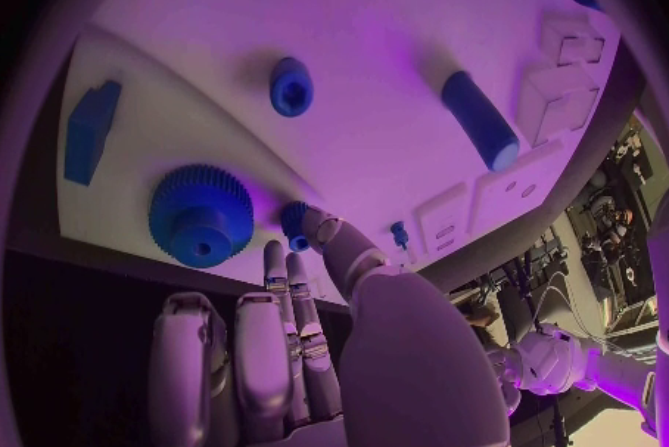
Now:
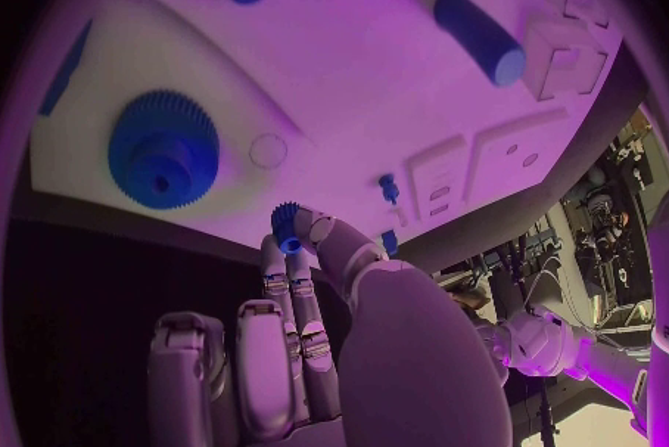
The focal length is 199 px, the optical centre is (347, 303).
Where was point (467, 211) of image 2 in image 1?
[472, 240]
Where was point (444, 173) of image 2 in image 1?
[449, 215]
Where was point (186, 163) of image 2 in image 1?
[227, 231]
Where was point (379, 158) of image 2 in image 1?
[390, 209]
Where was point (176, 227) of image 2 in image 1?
[206, 274]
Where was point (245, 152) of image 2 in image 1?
[274, 215]
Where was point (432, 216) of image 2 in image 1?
[439, 250]
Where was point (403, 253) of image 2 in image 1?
hidden
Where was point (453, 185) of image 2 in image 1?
[457, 223]
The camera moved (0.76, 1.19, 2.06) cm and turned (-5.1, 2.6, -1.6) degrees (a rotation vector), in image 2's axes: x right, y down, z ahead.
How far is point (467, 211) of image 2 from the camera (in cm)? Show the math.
Match in image 1: (472, 240)
Lens distortion: too large to triangulate
Depth ≈ 26.2 cm
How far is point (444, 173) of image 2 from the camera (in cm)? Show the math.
Match in image 1: (449, 215)
Lens distortion: too large to triangulate
Depth ≈ 15.6 cm
